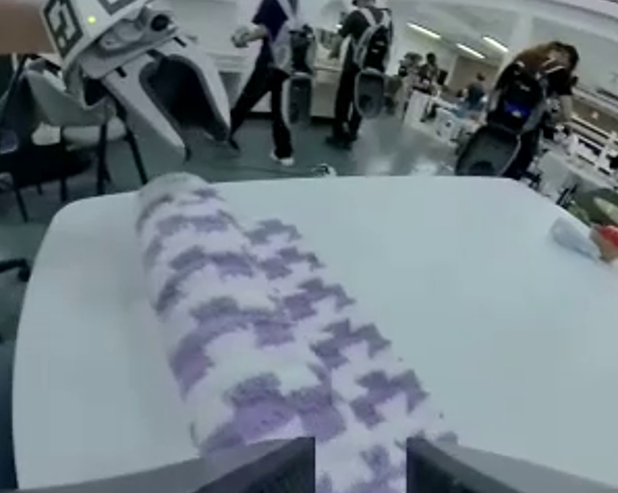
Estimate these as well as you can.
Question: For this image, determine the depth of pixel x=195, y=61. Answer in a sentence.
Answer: In this image, the depth of pixel x=195, y=61 is roughly 29.1 centimeters.

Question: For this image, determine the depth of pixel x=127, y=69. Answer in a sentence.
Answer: In this image, the depth of pixel x=127, y=69 is roughly 25.3 centimeters.

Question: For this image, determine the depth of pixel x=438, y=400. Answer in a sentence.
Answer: In this image, the depth of pixel x=438, y=400 is roughly 21.7 centimeters.

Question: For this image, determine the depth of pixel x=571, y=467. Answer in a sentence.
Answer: In this image, the depth of pixel x=571, y=467 is roughly 17.3 centimeters.

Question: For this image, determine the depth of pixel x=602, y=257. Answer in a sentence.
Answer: In this image, the depth of pixel x=602, y=257 is roughly 61.1 centimeters.

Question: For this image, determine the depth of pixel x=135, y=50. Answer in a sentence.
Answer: In this image, the depth of pixel x=135, y=50 is roughly 25.6 centimeters.

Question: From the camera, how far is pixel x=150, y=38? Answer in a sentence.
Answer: From the viewpoint of this photo, pixel x=150, y=38 is 26.3 centimeters away.

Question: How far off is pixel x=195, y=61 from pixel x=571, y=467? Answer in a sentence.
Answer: The real-world distance between pixel x=571, y=467 and pixel x=195, y=61 is approximately 51.1 centimeters.

